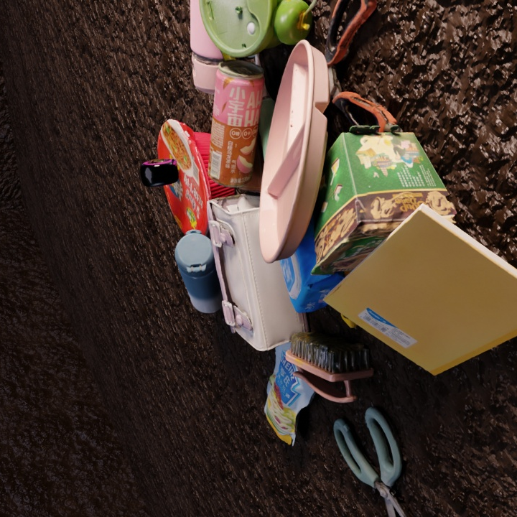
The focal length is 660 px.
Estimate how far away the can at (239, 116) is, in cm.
81.2
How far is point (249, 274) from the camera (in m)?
0.877
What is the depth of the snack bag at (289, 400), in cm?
99.2
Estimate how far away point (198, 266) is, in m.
1.018
